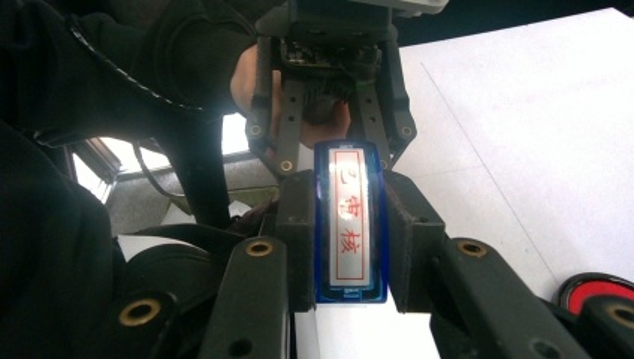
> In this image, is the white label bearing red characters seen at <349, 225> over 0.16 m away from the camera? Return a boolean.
False
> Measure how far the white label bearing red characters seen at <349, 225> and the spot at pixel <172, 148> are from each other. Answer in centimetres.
About 38.9 cm
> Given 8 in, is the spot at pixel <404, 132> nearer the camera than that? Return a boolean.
True
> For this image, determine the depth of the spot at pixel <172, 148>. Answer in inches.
About 16.6 in
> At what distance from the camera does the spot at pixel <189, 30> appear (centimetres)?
About 28.4 cm
